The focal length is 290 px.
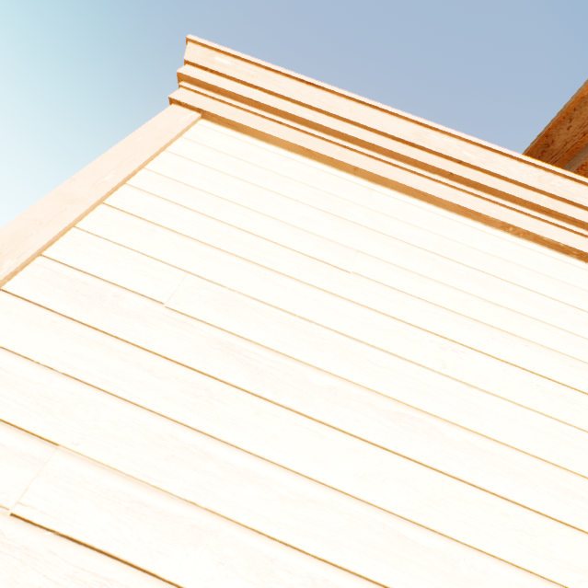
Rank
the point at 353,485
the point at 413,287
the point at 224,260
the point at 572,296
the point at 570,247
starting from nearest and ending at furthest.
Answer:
the point at 353,485, the point at 224,260, the point at 413,287, the point at 572,296, the point at 570,247

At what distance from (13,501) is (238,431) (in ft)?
1.86

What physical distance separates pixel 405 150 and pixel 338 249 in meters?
0.88

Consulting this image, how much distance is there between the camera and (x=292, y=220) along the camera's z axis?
4.72ft

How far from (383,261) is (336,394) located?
68 centimetres

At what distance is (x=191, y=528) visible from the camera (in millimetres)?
770

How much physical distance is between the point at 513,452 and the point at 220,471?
3.24 feet

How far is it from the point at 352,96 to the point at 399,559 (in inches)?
87.6

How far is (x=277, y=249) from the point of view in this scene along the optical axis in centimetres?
132

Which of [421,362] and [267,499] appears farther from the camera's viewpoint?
[421,362]

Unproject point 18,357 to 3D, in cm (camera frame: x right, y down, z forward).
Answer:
(-85, 20, 91)

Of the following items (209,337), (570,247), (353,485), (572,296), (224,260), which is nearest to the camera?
(353,485)

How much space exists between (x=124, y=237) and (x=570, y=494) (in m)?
1.86

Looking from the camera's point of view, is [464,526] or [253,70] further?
[253,70]

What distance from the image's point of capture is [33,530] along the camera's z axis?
2.36 ft

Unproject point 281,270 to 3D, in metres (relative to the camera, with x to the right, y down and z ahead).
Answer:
(-0.06, -0.10, 1.27)

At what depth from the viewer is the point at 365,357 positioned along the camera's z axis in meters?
1.12

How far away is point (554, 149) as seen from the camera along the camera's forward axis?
7.45ft

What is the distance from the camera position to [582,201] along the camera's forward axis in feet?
5.72

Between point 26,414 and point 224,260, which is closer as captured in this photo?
point 26,414

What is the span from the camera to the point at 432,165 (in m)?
1.73

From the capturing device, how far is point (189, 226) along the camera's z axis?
131 cm

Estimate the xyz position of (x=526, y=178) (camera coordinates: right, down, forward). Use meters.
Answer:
(1.40, -0.70, 1.77)
